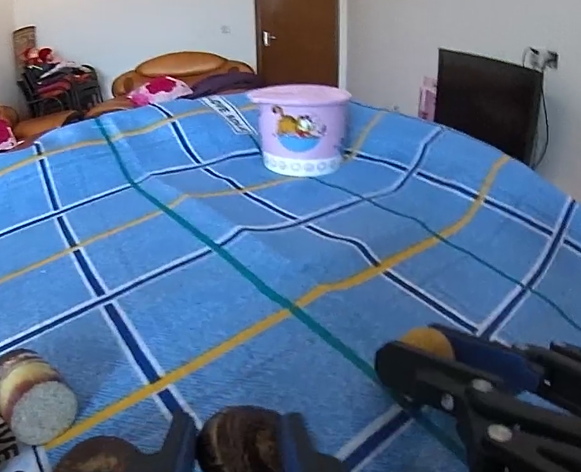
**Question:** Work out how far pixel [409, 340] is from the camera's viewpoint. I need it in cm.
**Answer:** The depth of pixel [409, 340] is 14.7 cm.

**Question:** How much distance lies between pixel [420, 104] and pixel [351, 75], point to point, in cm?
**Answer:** The distance from pixel [420, 104] to pixel [351, 75] is 210.1 cm.

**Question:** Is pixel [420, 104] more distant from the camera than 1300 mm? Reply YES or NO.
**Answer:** YES.

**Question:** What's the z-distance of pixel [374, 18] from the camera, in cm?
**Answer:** Pixel [374, 18] appears at a camera distance of 330.5 cm.

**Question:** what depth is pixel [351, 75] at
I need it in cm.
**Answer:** The camera sees pixel [351, 75] at a depth of 405.7 cm.

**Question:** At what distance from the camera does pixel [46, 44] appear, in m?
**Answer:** The z-distance from the camera to pixel [46, 44] is 3.295 m.

